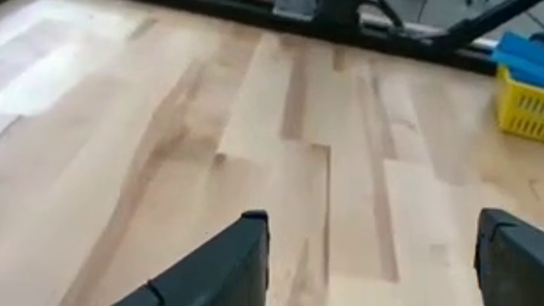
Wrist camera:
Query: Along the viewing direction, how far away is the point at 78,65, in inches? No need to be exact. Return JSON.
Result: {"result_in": 21}
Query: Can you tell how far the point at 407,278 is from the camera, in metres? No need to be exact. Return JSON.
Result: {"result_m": 0.34}
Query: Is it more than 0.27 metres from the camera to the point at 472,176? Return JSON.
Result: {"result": true}
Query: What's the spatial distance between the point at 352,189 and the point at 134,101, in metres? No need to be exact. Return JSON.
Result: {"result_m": 0.20}
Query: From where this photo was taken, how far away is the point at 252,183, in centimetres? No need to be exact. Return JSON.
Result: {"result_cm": 41}
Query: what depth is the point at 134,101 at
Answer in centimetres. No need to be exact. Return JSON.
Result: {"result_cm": 49}
